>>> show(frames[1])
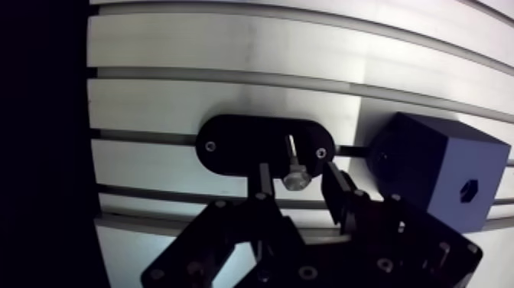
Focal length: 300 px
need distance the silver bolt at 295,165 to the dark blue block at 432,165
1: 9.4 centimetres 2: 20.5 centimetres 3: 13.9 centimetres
1: 9.4 centimetres
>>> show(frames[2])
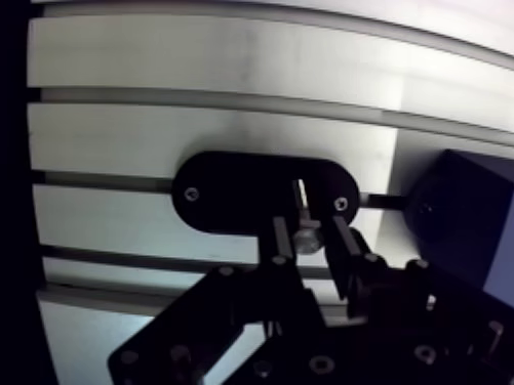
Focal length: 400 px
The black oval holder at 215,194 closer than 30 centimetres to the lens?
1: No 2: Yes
2: Yes
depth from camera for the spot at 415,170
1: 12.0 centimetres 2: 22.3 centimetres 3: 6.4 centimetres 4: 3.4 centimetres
2: 22.3 centimetres
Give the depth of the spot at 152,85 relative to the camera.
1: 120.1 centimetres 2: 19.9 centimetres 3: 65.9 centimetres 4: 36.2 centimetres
2: 19.9 centimetres
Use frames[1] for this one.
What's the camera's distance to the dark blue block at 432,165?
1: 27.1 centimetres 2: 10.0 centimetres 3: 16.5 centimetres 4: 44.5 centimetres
3: 16.5 centimetres
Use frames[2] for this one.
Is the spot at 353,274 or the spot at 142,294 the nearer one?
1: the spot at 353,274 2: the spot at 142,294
1: the spot at 353,274
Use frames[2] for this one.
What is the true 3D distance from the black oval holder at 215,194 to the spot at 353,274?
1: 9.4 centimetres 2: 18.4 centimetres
1: 9.4 centimetres
